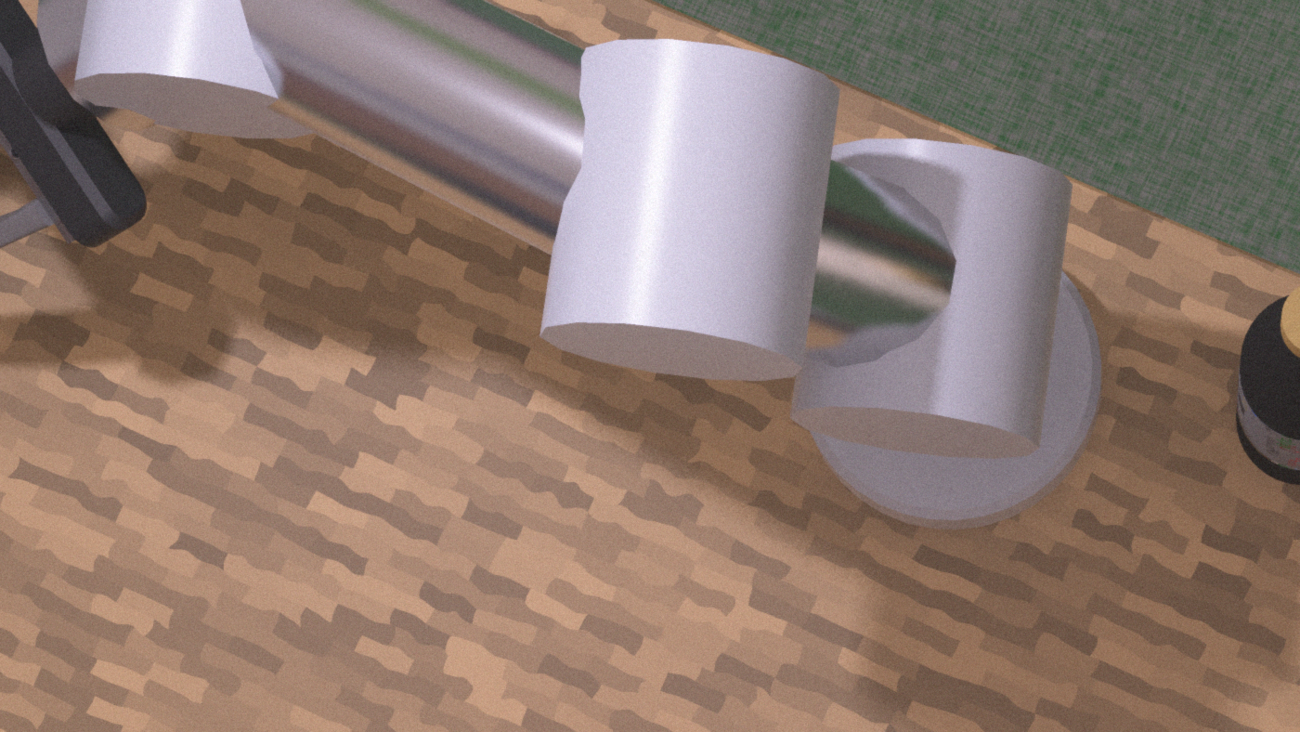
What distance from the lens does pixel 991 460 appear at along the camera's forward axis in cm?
205.8

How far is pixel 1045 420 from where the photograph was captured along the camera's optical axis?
205.8 cm

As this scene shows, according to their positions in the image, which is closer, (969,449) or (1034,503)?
(969,449)

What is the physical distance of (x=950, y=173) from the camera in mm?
1879

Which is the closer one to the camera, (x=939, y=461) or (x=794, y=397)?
(x=794, y=397)

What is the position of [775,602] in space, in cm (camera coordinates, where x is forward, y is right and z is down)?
(209.2, 5.7, 10.6)

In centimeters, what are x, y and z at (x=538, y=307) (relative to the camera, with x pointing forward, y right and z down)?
(212.9, -5.1, -2.7)

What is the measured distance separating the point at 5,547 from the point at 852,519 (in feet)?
1.28

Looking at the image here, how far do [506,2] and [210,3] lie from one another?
0.32m

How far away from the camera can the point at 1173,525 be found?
2.08m

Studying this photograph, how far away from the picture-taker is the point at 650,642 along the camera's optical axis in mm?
2095

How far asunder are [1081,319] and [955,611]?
143 millimetres

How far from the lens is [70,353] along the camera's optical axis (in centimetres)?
215.0

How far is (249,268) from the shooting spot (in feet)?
7.05

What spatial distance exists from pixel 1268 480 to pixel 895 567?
17.1 cm

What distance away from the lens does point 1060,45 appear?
2903 millimetres

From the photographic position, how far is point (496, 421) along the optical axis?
2.12 meters

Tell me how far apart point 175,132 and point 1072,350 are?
0.43 m

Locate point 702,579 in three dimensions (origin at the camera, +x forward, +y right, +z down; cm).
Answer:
(209.7, 2.4, 9.6)

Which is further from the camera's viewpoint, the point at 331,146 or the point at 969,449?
the point at 331,146

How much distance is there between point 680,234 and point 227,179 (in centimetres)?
44.8
